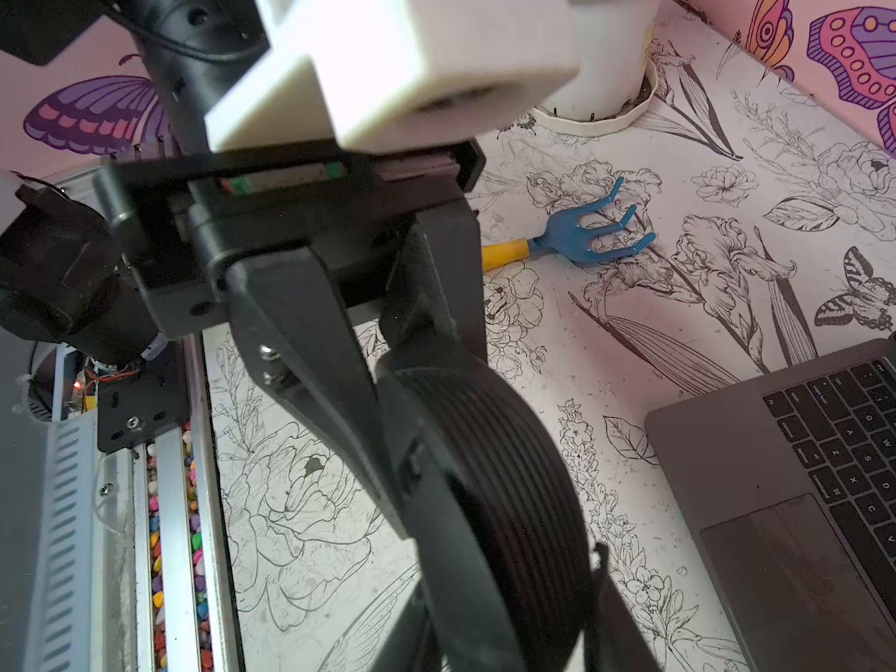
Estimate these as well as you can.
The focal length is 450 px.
how far in front of the tool tip is the blue rake at (582,233), along the approach
No need to be exact.
15 inches.
Is the blue rake at (582,233) right of the gripper or left of it?
Right, as far as I can tell.
